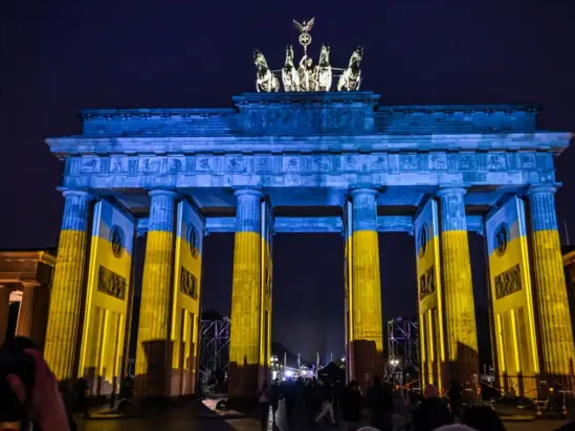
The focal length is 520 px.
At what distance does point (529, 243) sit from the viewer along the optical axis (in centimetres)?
3049

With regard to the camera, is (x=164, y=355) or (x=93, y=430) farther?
(x=164, y=355)

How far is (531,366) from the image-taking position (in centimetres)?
2926

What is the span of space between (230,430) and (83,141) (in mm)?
21419

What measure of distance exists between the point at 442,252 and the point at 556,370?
872 centimetres

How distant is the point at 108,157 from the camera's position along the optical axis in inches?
1285

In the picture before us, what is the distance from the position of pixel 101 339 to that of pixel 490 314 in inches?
1030

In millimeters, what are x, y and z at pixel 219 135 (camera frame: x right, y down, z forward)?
(-4132, -4869, 31753)

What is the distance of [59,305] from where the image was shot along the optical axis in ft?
98.6

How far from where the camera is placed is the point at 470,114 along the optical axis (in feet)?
105

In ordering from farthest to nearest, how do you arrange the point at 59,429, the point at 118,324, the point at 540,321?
the point at 118,324 > the point at 540,321 > the point at 59,429

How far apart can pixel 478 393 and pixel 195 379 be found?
66.9 feet

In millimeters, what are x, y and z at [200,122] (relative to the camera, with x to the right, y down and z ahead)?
(-5457, -5825, 32884)

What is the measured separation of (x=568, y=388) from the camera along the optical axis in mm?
26138

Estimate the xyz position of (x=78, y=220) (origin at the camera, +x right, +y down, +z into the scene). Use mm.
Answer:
(-12665, 286, 31790)

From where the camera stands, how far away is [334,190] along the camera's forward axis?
106 feet

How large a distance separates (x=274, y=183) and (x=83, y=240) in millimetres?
12032

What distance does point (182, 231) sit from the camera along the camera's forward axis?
33.6 metres

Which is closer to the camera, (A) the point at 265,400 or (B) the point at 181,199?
(A) the point at 265,400

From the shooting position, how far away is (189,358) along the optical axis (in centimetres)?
3642

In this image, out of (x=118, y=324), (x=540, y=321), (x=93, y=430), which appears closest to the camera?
(x=93, y=430)

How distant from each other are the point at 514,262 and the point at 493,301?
15.9ft
